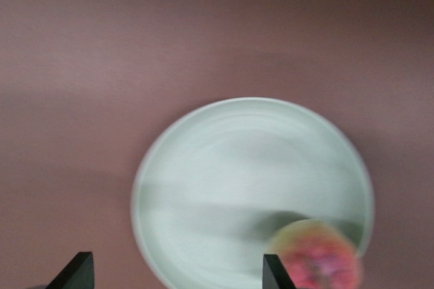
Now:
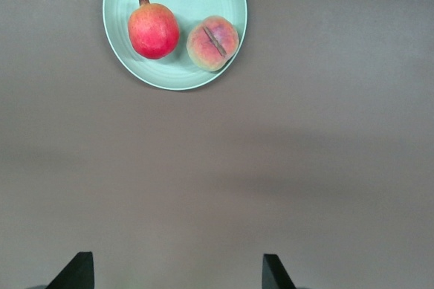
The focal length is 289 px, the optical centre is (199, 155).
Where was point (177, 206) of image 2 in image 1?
out of view
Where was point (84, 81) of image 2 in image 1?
[102, 280]
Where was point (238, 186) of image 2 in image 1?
out of view
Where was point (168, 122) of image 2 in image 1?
out of view
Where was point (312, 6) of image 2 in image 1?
out of view
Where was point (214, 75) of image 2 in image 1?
out of view
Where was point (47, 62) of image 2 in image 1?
[53, 252]
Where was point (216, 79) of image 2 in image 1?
out of view
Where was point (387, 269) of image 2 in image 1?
out of view
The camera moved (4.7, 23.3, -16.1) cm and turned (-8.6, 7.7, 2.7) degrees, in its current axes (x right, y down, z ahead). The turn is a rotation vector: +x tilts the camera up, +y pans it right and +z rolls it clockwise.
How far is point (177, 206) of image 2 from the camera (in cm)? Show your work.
Match in image 1: out of view, so can't triangulate
Depth by eye ≈ 58.1 cm
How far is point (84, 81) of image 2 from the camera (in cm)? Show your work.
Match in image 1: (102, 280)
Lens distortion: small
Corrected for the turn = (102, 280) rotated by (8.6, -7.7, -2.7) degrees = (68, 242)
Parallax in y = 242 - 81 = 161 px
Pixels from centre = 242 - 155 = 87 px
Depth = (focal length × move down - pixels from centre × move ahead) / parallax = (289 × 23.3 - 87 × (-16.1)) / 161 = (6733.7 - (-1400.7)) / 161 = 8134.4 / 161 = 50.5 cm
